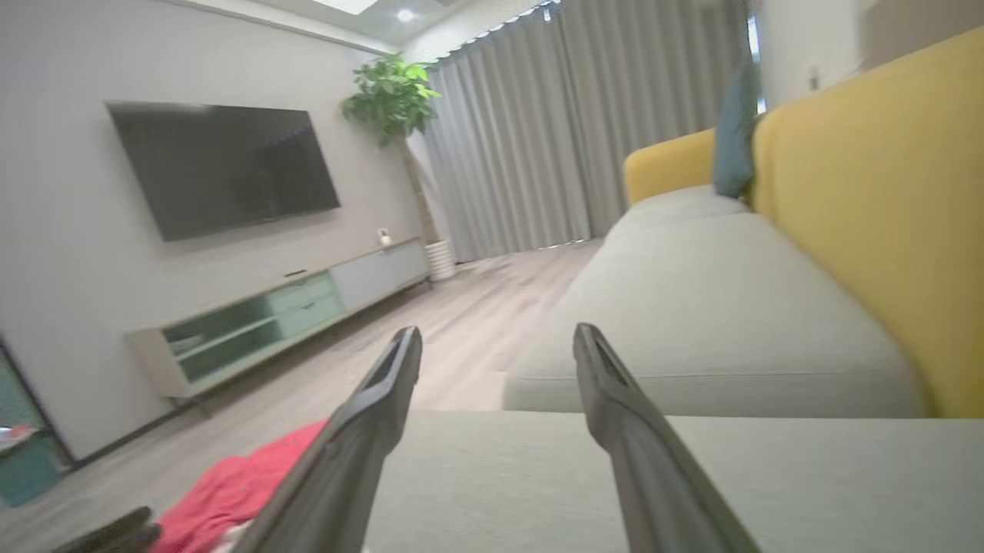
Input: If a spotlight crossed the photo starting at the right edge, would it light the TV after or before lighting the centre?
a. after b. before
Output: a
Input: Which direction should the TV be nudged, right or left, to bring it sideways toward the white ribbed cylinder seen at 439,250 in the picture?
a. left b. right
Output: b
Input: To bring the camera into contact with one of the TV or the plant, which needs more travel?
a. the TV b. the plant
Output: b
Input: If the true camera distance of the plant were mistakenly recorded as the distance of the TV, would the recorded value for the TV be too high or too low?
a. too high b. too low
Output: a
